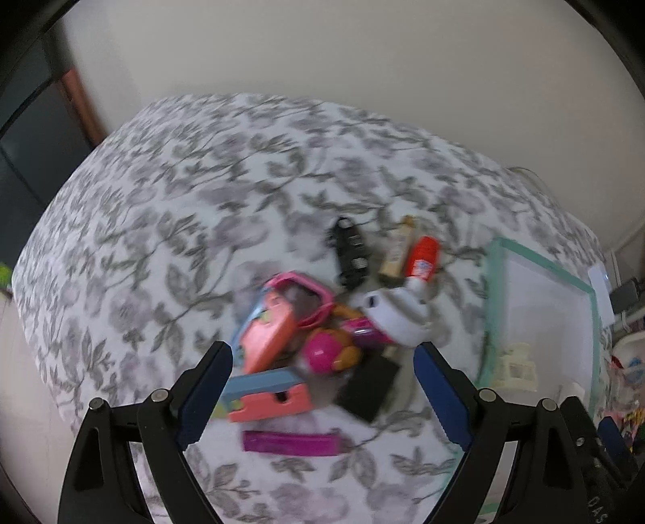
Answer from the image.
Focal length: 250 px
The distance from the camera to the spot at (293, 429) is 17.8cm.
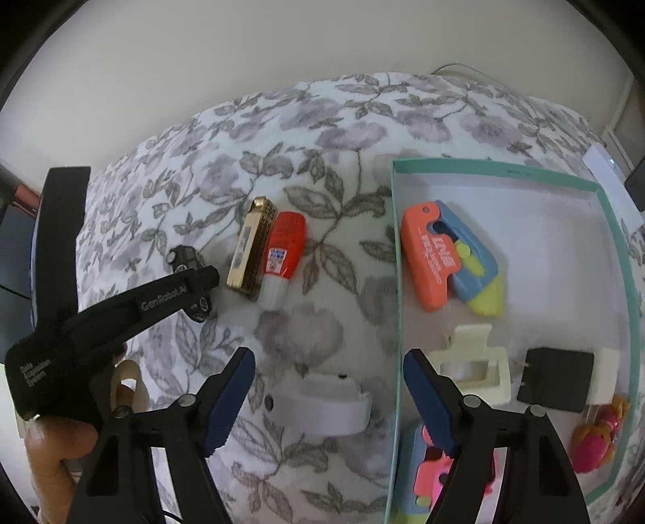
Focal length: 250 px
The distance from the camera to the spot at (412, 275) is 15.9cm.
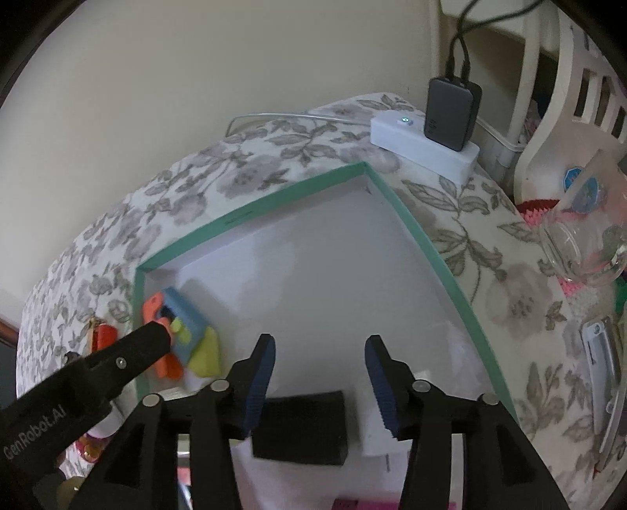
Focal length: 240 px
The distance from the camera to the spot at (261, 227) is 20.0cm.
